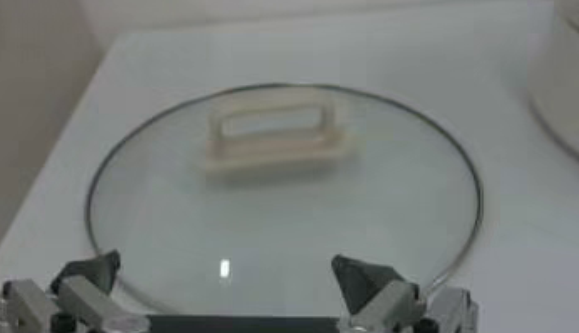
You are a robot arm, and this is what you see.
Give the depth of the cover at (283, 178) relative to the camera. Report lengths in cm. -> 41 cm.
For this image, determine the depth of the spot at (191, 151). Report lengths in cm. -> 44 cm.
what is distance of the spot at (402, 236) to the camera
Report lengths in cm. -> 36 cm.
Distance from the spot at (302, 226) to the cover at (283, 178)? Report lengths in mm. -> 52 mm.
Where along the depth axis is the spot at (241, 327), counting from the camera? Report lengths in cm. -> 17 cm.
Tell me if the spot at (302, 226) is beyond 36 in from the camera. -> No.
